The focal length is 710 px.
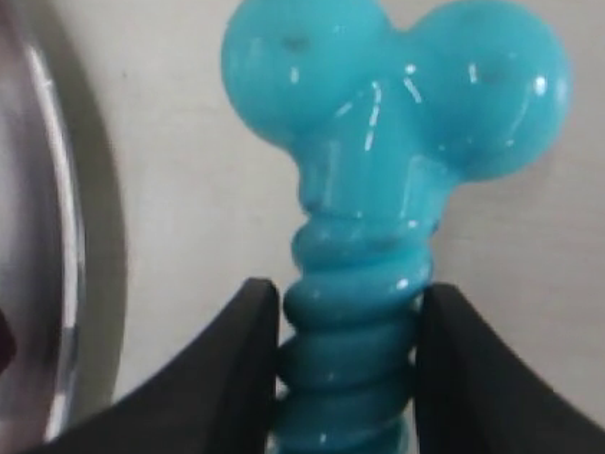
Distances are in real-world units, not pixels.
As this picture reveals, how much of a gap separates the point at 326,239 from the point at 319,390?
0.023m

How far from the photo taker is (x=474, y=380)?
8.7cm

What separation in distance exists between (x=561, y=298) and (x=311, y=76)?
82 millimetres

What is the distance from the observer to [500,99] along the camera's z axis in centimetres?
10.4

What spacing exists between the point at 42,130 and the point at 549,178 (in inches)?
4.23

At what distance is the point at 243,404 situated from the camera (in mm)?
88

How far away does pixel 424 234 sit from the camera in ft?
0.373

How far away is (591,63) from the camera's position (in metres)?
0.153

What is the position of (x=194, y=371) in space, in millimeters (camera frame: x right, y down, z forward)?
(-13, 17, 87)

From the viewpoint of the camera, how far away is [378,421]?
0.371 feet

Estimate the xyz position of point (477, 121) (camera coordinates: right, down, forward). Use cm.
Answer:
(2.7, -1.6, 10.6)

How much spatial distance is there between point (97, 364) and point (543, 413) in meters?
0.102

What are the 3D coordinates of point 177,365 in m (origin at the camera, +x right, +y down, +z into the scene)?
(-0.015, 0.016, 0.088)

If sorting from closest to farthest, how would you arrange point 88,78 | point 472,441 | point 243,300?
point 472,441 → point 243,300 → point 88,78

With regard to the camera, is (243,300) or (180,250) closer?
(243,300)

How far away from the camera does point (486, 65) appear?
0.105m

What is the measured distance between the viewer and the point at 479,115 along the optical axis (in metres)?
0.105

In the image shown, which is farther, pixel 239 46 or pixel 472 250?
pixel 472 250

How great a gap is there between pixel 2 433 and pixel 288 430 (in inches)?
2.76

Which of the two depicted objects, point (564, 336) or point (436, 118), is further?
point (564, 336)

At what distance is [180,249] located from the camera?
0.506ft

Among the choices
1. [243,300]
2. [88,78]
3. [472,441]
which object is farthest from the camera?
[88,78]
